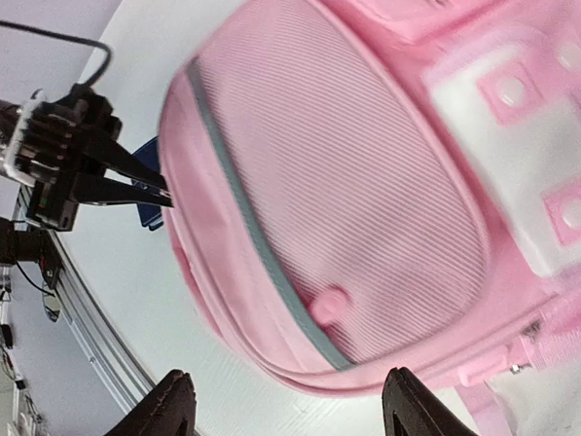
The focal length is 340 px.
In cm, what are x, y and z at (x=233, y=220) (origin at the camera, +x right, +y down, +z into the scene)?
(-3.2, 0.1, 18.6)

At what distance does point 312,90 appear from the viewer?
0.539 feet

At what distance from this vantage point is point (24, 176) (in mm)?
171

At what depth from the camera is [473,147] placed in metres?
0.129

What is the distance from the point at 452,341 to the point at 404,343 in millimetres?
23

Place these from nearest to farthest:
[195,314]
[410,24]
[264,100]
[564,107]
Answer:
[564,107] → [410,24] → [264,100] → [195,314]

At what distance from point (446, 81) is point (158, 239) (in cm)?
38.2

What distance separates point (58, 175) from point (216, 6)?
0.363m

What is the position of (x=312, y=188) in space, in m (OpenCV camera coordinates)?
(0.011, -0.014, 0.163)

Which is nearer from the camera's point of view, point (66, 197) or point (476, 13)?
point (476, 13)

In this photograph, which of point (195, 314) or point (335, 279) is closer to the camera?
point (335, 279)

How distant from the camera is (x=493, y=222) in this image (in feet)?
0.416

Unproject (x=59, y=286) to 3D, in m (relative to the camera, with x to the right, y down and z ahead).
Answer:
(-0.438, 0.131, 0.525)

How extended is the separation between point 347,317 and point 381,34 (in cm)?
14.3

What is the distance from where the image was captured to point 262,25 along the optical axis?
0.588ft

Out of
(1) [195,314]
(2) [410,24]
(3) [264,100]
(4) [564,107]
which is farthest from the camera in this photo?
(1) [195,314]

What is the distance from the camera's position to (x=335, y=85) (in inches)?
6.26

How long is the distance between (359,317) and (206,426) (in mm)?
335

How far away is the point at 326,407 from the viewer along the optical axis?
0.972 ft

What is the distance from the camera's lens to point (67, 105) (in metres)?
0.186

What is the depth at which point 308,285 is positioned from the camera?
0.161m

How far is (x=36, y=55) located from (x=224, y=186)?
648 millimetres
